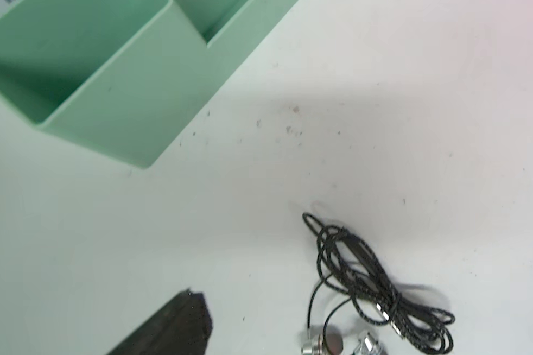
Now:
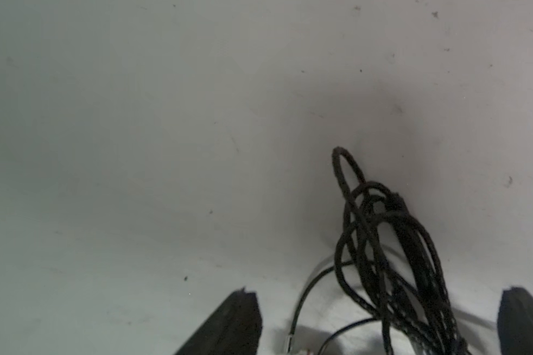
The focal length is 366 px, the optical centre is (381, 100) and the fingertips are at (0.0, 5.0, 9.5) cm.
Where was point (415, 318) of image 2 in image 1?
[370, 290]
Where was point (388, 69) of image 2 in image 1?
[323, 167]
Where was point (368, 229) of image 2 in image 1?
[330, 246]
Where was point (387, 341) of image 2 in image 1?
[358, 308]
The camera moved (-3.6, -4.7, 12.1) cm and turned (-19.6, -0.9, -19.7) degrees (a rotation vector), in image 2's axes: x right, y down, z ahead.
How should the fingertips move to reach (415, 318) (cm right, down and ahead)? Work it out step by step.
Match in image 1: (370, 290)
Lens distortion: small
Corrected for the turn = (370, 290) rotated by (19.6, 0.9, 19.7) degrees = (340, 140)
Shift in y = 140 - 318 = -178 px
Pixels from centre = 140 - 100 = 40 px
Depth = (focal length * move down - pixels from centre * move ahead) / shift = (366 * (-4.7) - 40 * 12.1) / (-178) = (-1720.2 - 484) / (-178) = -2204.2 / (-178) = 12.4 cm
Right of the camera ~ 1.2 cm
Down from the camera ~ 6.9 cm
Offset = (right, down, depth) - fingertips = (1.2, 6.9, 12.4) - (0.0, 5.0, 9.5) = (1.2, 1.9, 2.9) cm
Would closing now pinch that exact spot? no
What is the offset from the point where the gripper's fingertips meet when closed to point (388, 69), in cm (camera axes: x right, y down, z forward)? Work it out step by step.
Match in image 1: (323, 167)
Lens distortion: small
Corrected for the turn = (323, 167) rotated by (19.6, 0.9, 19.7) degrees = (331, 20)
Shift in x = 331 - 388 = -57 px
Pixels from centre = 331 - 381 = -50 px
Depth = (focal length * move right - pixels from centre * move ahead) / shift = (366 * (-3.6) - (-50) * 12.1) / (-57) = (-1317.6 - (-605)) / (-57) = -712.6 / (-57) = 12.5 cm
Right of the camera = (x - centre x) * depth / focal length = (388 - 381) * 12.5 / 366 = 0.2 cm
Down from the camera = (y - centre y) * depth / focal length = (69 - 100) * 12.5 / 366 = -1.1 cm
Offset = (right, down, depth) - fingertips = (0.2, -1.1, 12.5) - (0.0, 5.0, 9.5) = (0.2, -6.1, 3.0) cm
Would closing now pinch that exact spot? no
